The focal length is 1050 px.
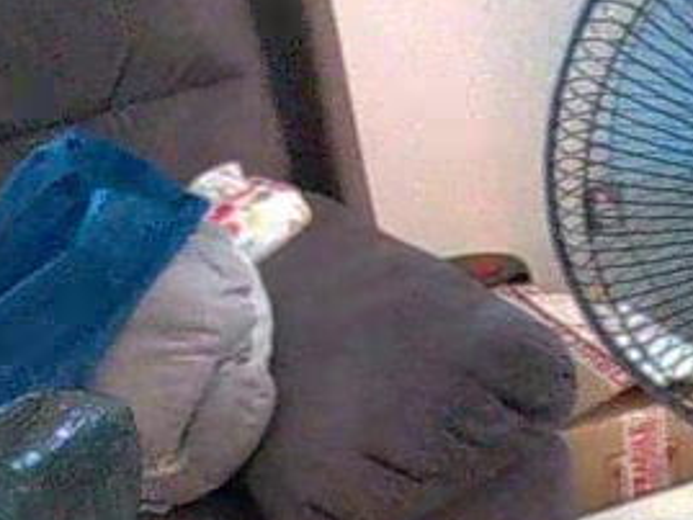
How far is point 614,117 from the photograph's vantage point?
0.569 m

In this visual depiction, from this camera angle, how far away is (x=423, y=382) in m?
0.822

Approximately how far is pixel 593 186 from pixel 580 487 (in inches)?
19.04

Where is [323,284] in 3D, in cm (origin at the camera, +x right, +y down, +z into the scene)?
(-2.2, 2.4, 98.4)

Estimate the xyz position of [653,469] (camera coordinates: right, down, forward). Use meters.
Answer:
(0.299, 0.205, 0.988)

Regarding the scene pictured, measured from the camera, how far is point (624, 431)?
3.181 feet

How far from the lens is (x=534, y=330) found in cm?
85.1

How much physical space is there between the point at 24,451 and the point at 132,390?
0.795 meters

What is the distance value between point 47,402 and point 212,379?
2.542 feet

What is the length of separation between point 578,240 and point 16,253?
51.0 cm

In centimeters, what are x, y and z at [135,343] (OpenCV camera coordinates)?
(-17.5, 7.0, 86.5)

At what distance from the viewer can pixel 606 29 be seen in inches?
21.96

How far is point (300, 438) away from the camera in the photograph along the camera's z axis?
0.831 meters

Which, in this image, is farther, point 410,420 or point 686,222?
point 410,420

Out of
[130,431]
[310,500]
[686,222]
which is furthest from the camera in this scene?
[310,500]

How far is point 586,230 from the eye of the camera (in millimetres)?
583

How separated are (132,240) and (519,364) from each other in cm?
33.7

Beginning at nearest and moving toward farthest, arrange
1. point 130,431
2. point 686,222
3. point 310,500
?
point 130,431 → point 686,222 → point 310,500

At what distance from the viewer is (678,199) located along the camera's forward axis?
1.866 feet

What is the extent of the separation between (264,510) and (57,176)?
0.334m

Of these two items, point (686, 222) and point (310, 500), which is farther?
point (310, 500)

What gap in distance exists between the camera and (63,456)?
84mm
